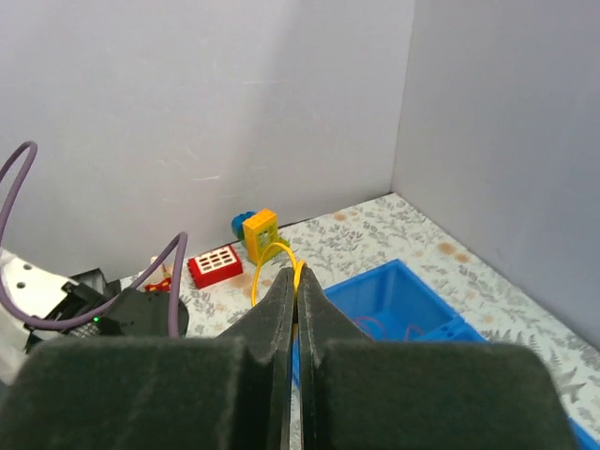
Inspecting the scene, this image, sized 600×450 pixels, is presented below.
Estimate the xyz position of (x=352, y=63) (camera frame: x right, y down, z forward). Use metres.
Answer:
(0.110, -0.347, 0.767)

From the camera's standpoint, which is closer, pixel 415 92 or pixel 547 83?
pixel 547 83

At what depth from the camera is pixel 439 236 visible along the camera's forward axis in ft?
2.778

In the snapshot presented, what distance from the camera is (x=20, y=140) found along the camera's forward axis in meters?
0.603

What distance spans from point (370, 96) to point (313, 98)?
0.138 m

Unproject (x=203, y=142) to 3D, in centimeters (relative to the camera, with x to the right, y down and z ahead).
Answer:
(-19.7, -17.6, 75.0)

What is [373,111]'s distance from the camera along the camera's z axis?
0.851 m

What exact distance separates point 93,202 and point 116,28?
0.319 meters

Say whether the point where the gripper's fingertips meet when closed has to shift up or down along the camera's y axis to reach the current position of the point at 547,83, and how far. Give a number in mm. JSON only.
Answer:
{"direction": "up", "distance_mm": 240}

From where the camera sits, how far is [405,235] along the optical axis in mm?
850

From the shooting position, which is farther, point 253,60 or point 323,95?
point 323,95

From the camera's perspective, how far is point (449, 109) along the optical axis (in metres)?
0.740

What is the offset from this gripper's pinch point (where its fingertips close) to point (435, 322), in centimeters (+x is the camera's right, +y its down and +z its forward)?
(20.8, 12.4, 41.2)

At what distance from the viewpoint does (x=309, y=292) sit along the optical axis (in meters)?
0.112

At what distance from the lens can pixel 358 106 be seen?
83.1cm

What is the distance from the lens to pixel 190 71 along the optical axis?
66.3 cm

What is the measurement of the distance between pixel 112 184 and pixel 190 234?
0.684 ft

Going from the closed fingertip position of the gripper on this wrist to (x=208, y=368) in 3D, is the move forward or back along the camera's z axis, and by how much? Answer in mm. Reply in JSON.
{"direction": "back", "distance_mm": 117}

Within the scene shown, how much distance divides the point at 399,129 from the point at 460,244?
31.1 centimetres

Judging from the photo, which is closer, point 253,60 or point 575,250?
point 575,250

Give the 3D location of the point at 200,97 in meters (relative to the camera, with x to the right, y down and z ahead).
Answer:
(-0.190, -0.250, 0.695)

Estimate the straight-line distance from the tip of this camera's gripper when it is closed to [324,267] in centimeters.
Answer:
63.2

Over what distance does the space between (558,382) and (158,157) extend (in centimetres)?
79.4

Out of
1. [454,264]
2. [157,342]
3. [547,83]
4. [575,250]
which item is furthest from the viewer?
[454,264]

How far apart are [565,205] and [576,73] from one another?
0.649 ft

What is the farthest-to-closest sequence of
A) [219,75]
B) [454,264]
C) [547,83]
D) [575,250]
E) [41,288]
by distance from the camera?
[454,264] → [219,75] → [575,250] → [547,83] → [41,288]

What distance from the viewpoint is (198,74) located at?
0.671 meters
